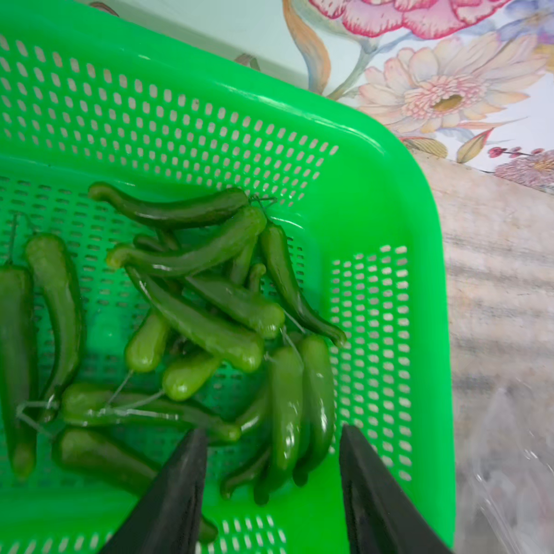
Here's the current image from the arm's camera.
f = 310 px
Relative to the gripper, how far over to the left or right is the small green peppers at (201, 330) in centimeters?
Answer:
left by 4
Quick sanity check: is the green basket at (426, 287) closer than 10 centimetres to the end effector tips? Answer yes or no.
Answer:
No.
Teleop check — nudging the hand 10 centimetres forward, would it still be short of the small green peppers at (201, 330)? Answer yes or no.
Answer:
No.
